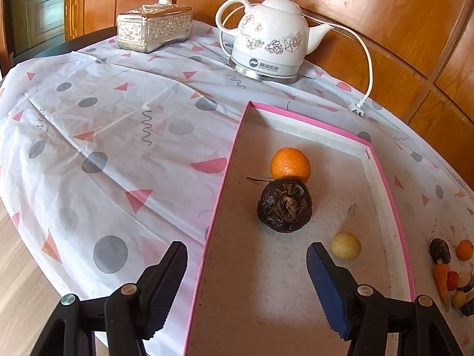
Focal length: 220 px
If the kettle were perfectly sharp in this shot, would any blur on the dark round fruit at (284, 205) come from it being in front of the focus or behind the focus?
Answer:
in front of the focus
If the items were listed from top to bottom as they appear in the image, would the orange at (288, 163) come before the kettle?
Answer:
no
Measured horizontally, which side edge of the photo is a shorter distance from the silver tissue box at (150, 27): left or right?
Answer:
left
